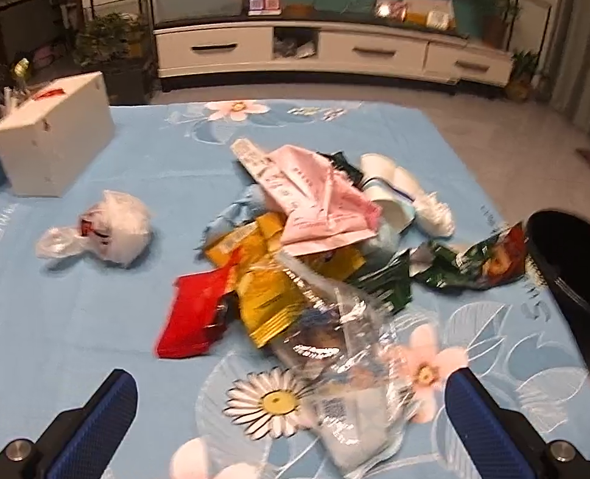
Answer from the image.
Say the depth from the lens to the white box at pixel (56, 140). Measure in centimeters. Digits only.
42.4
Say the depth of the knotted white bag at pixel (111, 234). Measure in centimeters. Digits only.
33.6
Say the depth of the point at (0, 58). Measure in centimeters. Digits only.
196.8
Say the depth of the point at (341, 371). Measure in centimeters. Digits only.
23.5
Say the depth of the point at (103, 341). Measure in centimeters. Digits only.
29.1
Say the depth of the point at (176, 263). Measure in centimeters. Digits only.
36.4
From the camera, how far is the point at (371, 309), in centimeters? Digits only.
26.4
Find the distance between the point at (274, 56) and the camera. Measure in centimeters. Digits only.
181.9
